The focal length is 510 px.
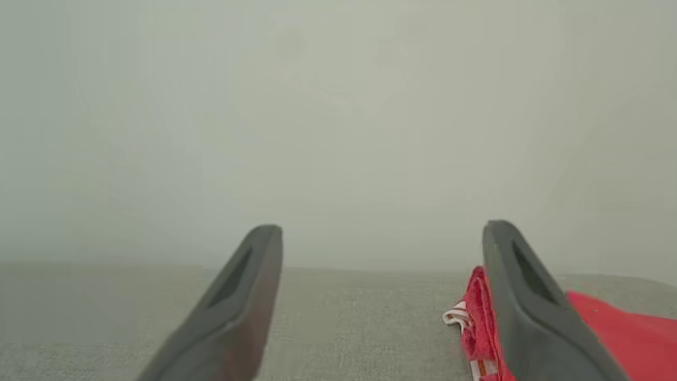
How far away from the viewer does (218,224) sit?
57.1cm

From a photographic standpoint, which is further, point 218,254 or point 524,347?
point 218,254

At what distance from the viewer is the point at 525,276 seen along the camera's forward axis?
9.3 centimetres

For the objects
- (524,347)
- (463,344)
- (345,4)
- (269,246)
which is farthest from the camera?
(345,4)

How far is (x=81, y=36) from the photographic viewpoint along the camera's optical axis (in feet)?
1.684

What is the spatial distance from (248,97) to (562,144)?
31.9 cm

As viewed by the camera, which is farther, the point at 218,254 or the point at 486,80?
the point at 218,254

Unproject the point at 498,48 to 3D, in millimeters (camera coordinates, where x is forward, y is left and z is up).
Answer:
(475, -153, 135)

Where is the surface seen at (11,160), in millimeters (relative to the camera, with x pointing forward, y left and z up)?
(568, 337, 30)

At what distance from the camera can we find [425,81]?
0.493 meters

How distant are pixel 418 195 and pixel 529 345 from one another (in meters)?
0.459

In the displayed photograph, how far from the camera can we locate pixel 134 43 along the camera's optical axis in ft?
1.675

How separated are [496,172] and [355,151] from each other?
0.149m

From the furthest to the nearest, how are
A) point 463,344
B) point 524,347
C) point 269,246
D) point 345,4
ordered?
1. point 345,4
2. point 463,344
3. point 269,246
4. point 524,347

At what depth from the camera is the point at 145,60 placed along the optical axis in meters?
0.515

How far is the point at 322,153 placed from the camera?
1.737 feet

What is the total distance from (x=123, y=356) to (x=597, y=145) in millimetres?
458

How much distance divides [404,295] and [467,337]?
3.26 inches

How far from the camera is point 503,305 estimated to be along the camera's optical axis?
0.089 metres

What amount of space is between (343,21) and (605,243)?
0.366 meters

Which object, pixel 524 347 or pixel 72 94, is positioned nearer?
pixel 524 347

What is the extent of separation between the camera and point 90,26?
509 millimetres

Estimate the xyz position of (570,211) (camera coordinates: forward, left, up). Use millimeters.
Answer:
(522, -252, -22)
